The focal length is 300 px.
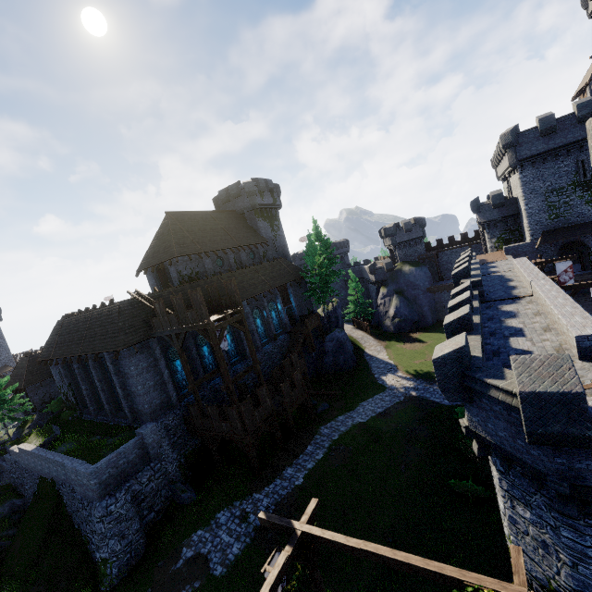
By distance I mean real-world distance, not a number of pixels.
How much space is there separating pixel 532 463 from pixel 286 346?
27.9 meters

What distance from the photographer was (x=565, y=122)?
3066 centimetres

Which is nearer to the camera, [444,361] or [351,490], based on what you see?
[444,361]

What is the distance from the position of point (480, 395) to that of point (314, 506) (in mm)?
7156

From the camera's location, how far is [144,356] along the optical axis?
22031 mm

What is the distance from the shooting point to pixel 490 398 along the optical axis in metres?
10.0

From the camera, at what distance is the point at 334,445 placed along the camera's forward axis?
74.8 feet

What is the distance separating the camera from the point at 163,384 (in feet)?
75.0

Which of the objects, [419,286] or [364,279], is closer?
[419,286]

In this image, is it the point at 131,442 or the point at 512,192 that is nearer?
the point at 131,442

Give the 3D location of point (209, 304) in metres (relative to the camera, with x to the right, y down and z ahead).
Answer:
(-6.68, 0.68, 22.86)

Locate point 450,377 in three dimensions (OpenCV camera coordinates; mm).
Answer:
(5807, 3068, 11094)

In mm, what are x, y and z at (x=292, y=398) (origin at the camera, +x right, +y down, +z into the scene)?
(-267, 8444, 24453)

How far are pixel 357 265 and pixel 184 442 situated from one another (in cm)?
5731

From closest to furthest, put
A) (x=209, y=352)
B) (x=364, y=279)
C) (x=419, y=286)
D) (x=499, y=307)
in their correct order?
(x=499, y=307), (x=209, y=352), (x=419, y=286), (x=364, y=279)

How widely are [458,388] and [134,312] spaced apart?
2202 centimetres

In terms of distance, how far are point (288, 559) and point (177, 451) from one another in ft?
50.2

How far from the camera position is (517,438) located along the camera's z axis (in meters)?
9.47

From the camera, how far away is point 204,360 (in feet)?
87.0

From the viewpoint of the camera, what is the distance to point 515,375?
842cm

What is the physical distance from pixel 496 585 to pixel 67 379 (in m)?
32.2

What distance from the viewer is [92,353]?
73.6 ft

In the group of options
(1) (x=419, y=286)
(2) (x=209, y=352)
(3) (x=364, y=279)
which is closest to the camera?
(2) (x=209, y=352)
